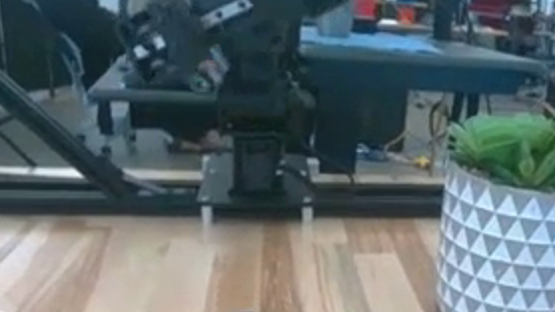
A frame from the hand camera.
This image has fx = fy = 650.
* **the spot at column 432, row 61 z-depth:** 1169 millimeters
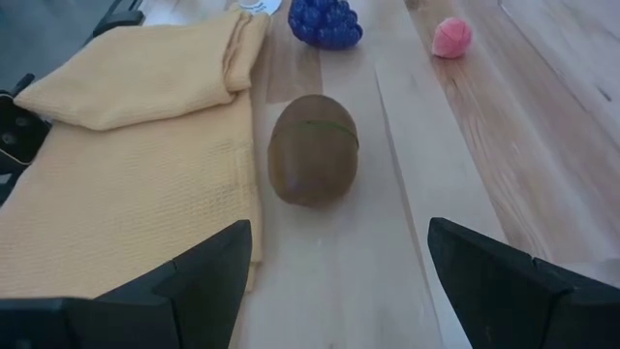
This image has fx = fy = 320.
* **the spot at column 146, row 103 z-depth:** 250 millimeters
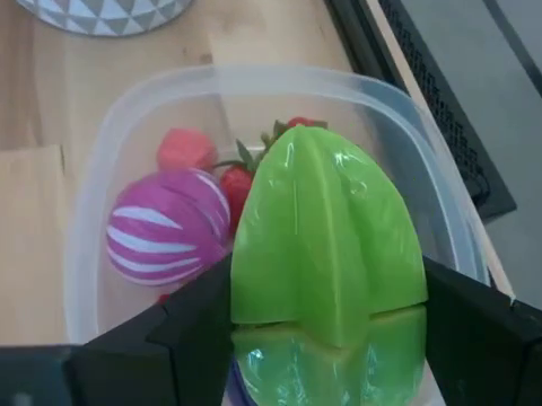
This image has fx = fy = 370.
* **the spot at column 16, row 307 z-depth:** 172 millimeters
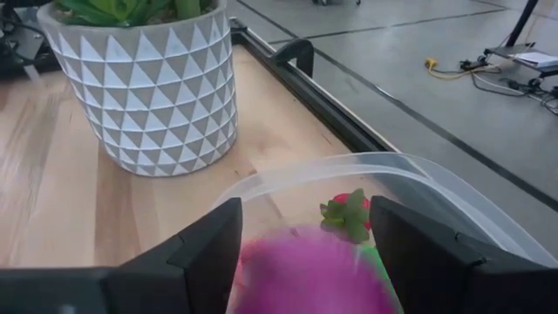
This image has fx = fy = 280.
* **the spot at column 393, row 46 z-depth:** 2925 millimeters
